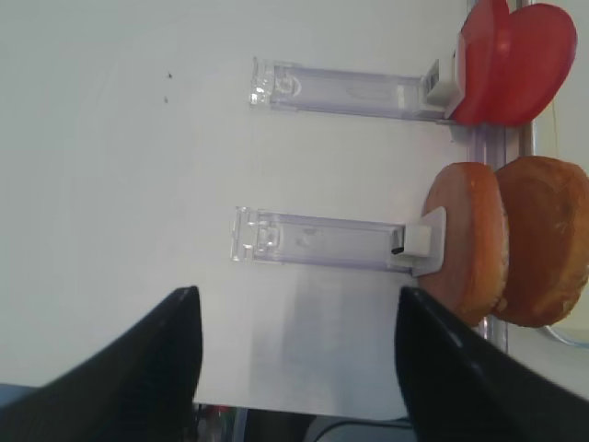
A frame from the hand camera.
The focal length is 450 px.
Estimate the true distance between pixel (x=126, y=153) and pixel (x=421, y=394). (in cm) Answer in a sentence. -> The 3D distance between pixel (x=126, y=153) and pixel (x=421, y=394) comes to 28.2 centimeters.
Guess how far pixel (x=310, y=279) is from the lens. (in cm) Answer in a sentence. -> Pixel (x=310, y=279) sits 30.9 centimeters from the camera.
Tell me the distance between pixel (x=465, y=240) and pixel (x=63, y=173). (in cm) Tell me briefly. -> Straight-line distance, pixel (x=465, y=240) to pixel (x=63, y=173): 27.1 centimeters.
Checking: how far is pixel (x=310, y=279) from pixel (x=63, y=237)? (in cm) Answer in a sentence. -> Measured in 3D, the distance from pixel (x=310, y=279) to pixel (x=63, y=237) is 17.2 centimeters.
